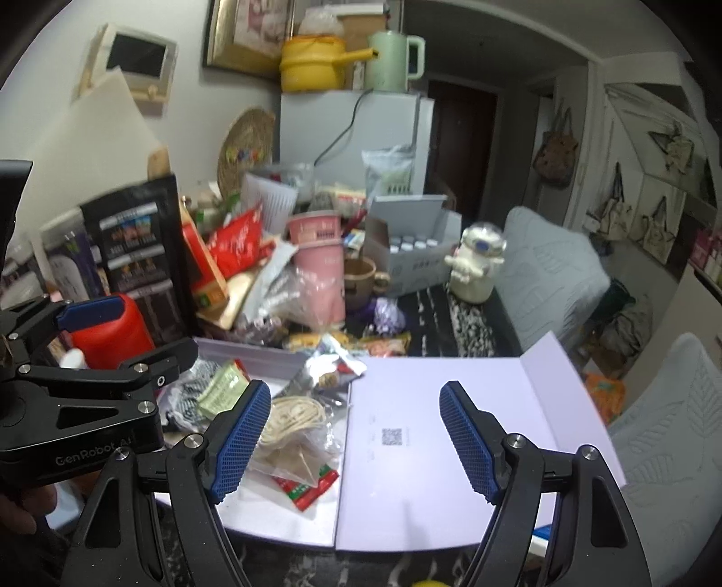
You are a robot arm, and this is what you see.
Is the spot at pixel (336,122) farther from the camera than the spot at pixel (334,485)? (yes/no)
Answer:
Yes
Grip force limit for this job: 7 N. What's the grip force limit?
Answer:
The grip force limit is 7 N.
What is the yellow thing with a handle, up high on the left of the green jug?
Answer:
A yellow pot
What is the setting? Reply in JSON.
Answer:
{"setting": "cluttered table in a home"}
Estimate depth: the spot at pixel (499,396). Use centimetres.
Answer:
27.3 cm
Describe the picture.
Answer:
A gripper's blue-padded jaws are held over an open pale purple box with packets in it, on a crowded table with chairs and a white fridge-like appliance beyond.
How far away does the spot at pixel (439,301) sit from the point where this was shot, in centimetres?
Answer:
55.9 cm
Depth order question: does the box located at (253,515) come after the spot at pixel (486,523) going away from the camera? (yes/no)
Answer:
Yes
